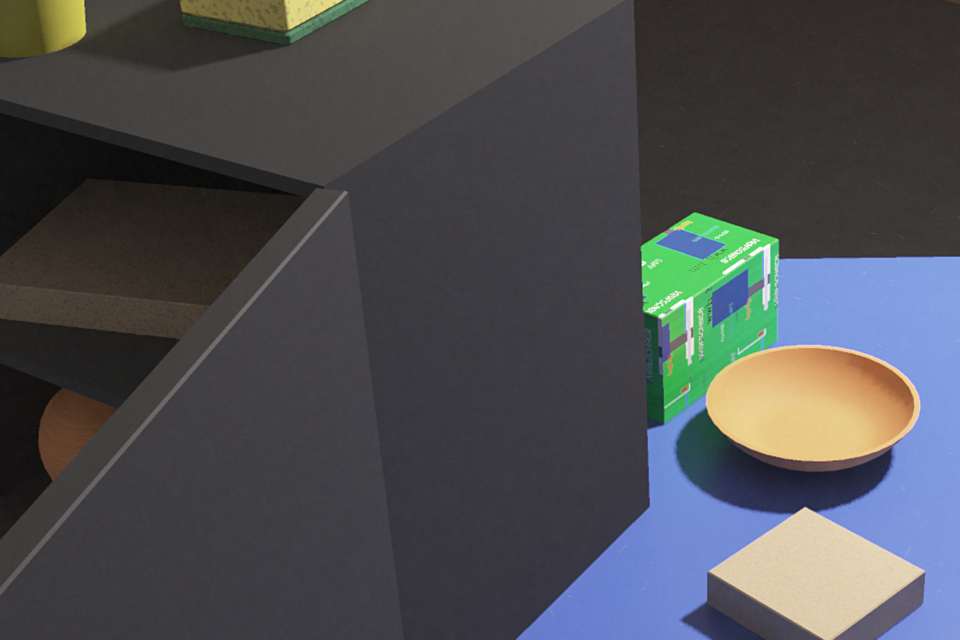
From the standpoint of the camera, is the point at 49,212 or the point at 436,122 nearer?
the point at 436,122

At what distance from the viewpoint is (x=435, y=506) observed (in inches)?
32.62

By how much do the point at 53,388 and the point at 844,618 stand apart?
19.08 inches

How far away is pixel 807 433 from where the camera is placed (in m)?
1.057

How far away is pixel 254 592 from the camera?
2.154 feet

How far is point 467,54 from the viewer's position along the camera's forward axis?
81.1 cm

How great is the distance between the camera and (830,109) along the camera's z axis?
3.083m

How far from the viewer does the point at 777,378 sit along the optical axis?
3.582 ft

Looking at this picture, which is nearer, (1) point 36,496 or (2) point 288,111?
(2) point 288,111

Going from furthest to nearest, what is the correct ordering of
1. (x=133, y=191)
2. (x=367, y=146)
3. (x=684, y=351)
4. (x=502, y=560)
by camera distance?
(x=684, y=351)
(x=133, y=191)
(x=502, y=560)
(x=367, y=146)

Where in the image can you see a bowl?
(812, 407)

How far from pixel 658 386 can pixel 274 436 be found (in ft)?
1.480

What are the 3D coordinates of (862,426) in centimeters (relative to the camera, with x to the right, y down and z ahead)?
(22.6, 6.3, 105.9)

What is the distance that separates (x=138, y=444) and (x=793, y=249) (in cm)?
218.4

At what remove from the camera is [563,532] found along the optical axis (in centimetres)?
93.7

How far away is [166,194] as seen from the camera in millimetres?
1002

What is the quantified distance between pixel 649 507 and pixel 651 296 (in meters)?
0.132

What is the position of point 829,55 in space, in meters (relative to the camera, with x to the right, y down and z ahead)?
(0.642, -0.486, 3.286)
